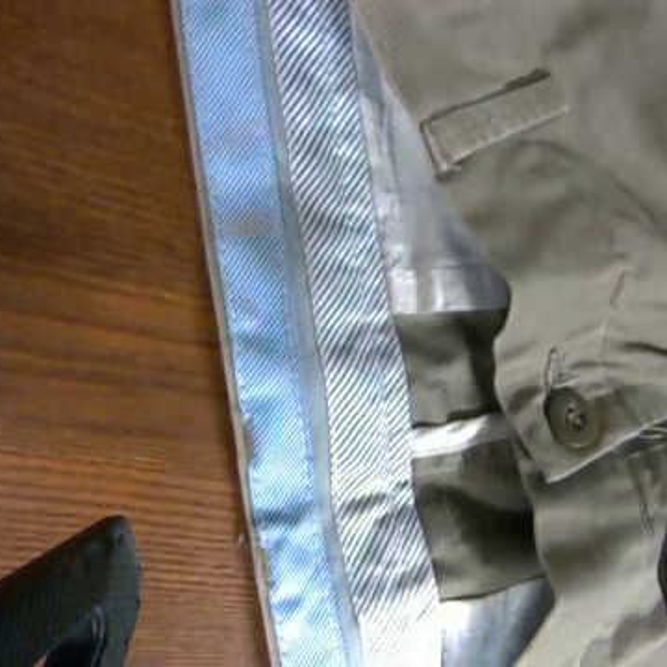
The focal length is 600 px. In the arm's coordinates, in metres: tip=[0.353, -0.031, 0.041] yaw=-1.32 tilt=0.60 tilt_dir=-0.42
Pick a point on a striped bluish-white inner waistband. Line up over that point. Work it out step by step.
Striped bluish-white inner waistband: at (280, 371)
Going straight down, the gripper lands at: (315, 475)
Offset right in the image ≈ -0.008 m
Offset up in the image ≈ 0.025 m
Image right, in the arm's axes = (cos(yaw), sin(yaw)) = (cos(-1.32), sin(-1.32)) = (0.248, -0.969)
Image up, in the arm's axes = (-sin(yaw), cos(yaw)) = (0.969, 0.248)
Move = offset right * image right + offset up * image up = -0.008 * (0.248, -0.969) + 0.025 * (0.969, 0.248) = (0.022, 0.014) m
Goal = tip + move = (0.353, -0.031) + (0.022, 0.014) = (0.375, -0.017) m
Distance to move = sqrt(0.022^2 + 0.014^2) = 0.026 m
Already lined up (within 0.02 m)? 0.026 >= 0.02, so no
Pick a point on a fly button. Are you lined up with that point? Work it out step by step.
Fly button: at (569, 417)
Going straight down, the gripper lands at: (315, 475)
Offset right in the image ≈ 0.067 m
Offset up in the image ≈ 0.012 m
Image right, in the arm's axes = (cos(yaw), sin(yaw)) = (cos(-1.32), sin(-1.32)) = (0.248, -0.969)
Image up, in the arm's axes = (-sin(yaw), cos(yaw)) = (0.969, 0.248)
Move = offset right * image right + offset up * image up = 0.067 * (0.248, -0.969) + 0.012 * (0.969, 0.248) = (0.028, -0.062) m
Goal = tip + move = (0.353, -0.031) + (0.028, -0.062) = (0.381, -0.093) m
Distance to move = sqrt(0.028^2 + (-0.062)^2) = 0.068 m
Lined up (within 0.02 m)? 0.068 >= 0.02, so no
